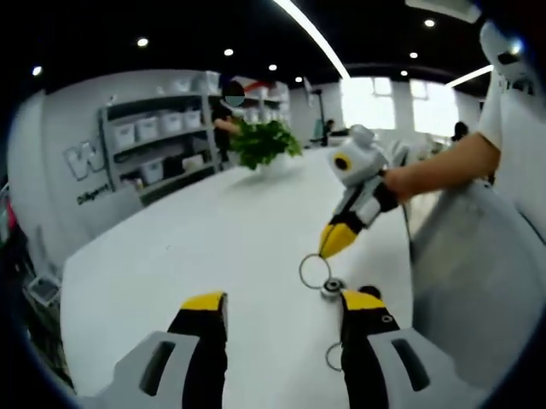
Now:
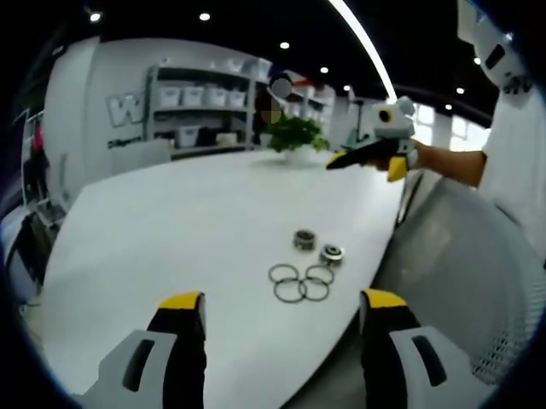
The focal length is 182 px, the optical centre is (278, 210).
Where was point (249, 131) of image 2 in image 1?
[213, 149]
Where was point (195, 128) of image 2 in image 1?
[158, 160]
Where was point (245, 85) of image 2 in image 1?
[197, 103]
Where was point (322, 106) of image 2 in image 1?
[279, 103]
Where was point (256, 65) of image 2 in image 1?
[204, 79]
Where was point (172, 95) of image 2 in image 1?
[127, 132]
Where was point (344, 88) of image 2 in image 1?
[296, 80]
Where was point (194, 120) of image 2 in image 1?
[156, 152]
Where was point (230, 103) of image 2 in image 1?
[187, 125]
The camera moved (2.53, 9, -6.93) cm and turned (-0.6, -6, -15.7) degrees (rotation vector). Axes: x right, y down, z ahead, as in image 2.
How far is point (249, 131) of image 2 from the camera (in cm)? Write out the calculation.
Match in image 1: (213, 149)
Lens distortion: too large to triangulate
Depth ~ 238.1 cm
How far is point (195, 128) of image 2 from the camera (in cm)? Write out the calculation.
Match in image 1: (158, 160)
Lens distortion: too large to triangulate
Depth ~ 209.6 cm
